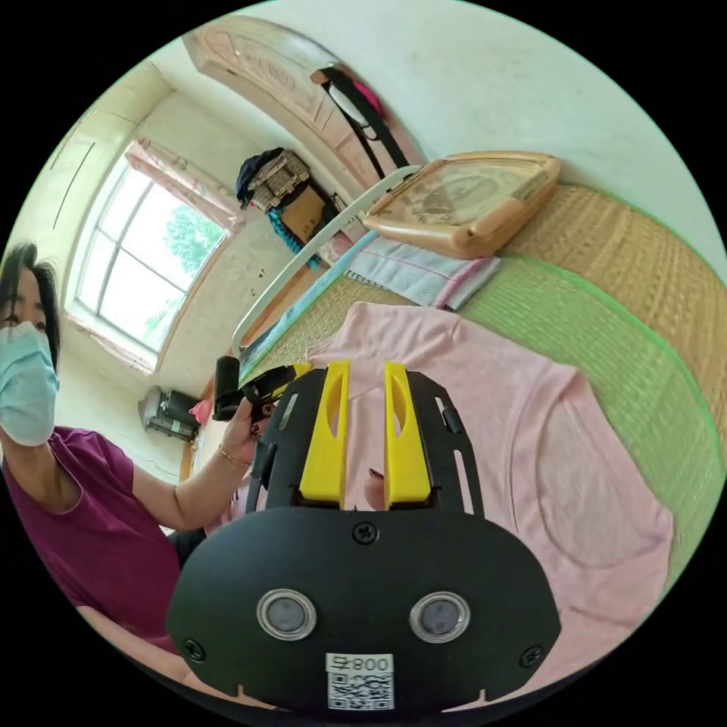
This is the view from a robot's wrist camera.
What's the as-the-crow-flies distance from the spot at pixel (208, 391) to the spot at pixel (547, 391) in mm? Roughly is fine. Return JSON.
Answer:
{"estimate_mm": 3869}
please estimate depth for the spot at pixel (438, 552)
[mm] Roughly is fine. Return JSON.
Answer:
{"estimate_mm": 39}
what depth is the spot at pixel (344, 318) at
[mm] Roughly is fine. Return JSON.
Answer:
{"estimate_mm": 453}
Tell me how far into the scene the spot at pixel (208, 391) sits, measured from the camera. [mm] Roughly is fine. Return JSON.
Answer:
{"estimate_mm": 2903}
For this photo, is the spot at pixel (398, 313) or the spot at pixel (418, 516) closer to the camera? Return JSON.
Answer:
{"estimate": "spot at pixel (418, 516)"}
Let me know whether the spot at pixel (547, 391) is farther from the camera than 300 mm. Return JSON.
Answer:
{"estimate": false}
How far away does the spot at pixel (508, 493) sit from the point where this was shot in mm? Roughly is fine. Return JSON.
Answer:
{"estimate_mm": 162}
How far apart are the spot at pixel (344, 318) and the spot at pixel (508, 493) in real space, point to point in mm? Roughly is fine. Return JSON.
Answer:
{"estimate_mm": 417}
